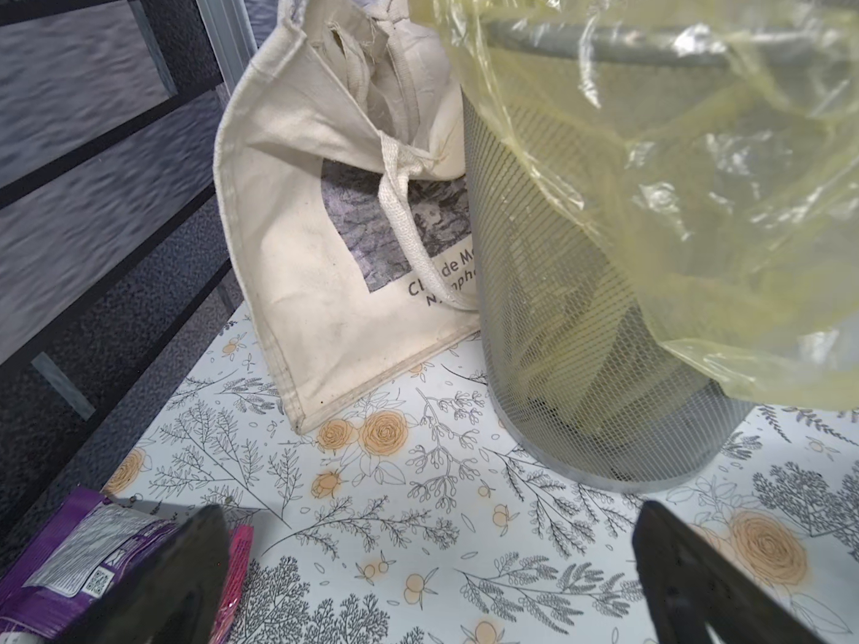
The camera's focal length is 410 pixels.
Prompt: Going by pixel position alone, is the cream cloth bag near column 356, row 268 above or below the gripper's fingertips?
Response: above

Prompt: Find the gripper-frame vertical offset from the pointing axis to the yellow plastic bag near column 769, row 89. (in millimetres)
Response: up by 83

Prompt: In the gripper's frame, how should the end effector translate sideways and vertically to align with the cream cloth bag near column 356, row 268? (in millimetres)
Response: left by 55 and down by 48

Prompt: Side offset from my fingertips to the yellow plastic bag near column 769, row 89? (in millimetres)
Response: right by 81

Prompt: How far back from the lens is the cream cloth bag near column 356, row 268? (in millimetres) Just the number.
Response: 326

